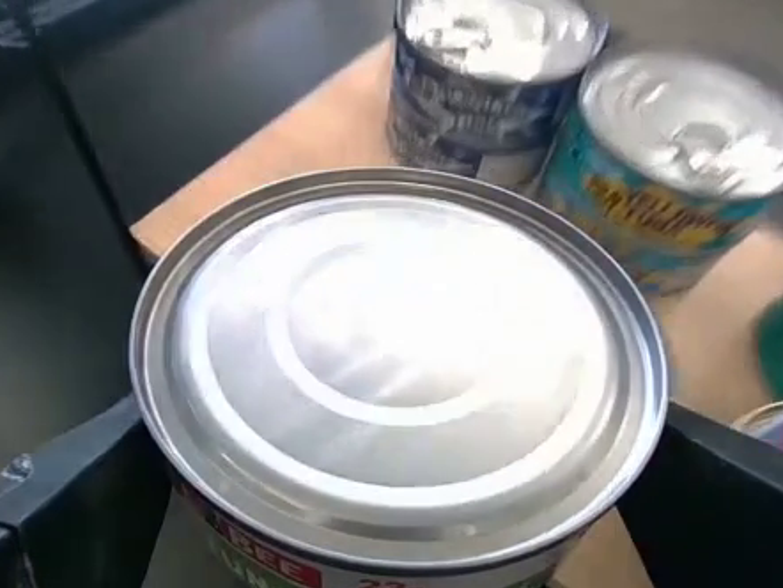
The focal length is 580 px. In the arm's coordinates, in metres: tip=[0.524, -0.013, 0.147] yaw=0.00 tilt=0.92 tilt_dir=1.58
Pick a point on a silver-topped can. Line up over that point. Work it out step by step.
Silver-topped can: pixel (397, 385)
Going straight down, the gripper lands at: (399, 416)
Offset right in the picture ≈ -0.002 m
Offset up in the picture ≈ -0.004 m
Picture right, in the arm's axes = (cos(yaw), sin(yaw)) = (cos(0.00), sin(0.00)) = (1.000, 0.000)
Picture up, in the arm's axes = (-sin(yaw), cos(yaw)) = (0.000, 1.000)
Move = offset right * picture right + offset up * picture up = -0.002 * (1.000, 0.000) + (-0.004) * (0.000, 1.000) = (-0.002, -0.004) m
Goal = tip + move = (0.524, -0.013) + (-0.002, -0.004) = (0.522, -0.017) m
Distance to move = sqrt((-0.002)^2 + (-0.004)^2) = 0.004 m
Already lined up (within 0.02 m)? 0.004 < 0.02, so yes
